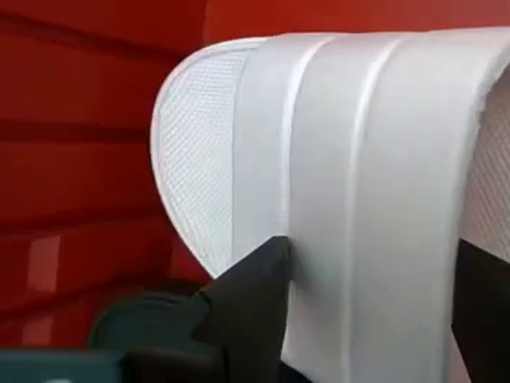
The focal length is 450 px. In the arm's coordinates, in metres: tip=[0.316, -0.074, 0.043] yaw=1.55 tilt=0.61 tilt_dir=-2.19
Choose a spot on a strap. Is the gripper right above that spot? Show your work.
Strap: at (333, 271)
Going straight down, the gripper lands at: (364, 256)
Gap right in the picture ≈ -0.006 m
Gap up in the picture ≈ -0.003 m
Picture right, in the arm's axes = (cos(yaw), sin(yaw)) = (cos(1.55), sin(1.55)) = (0.021, 1.000)
Picture up, in the arm's axes = (-sin(yaw), cos(yaw)) = (-1.000, 0.021)
Move = gap right × picture right + gap up × picture up = -0.006 × (0.021, 1.000) + (-0.003) × (-1.000, 0.021) = (0.003, -0.006) m
New position = tip + move = (0.316, -0.074) + (0.003, -0.006) = (0.319, -0.080) m
Distance to move = √(0.003² + (-0.006)²) = 0.007 m
Lined up (within 0.02 m)? 0.007 < 0.02, so yes
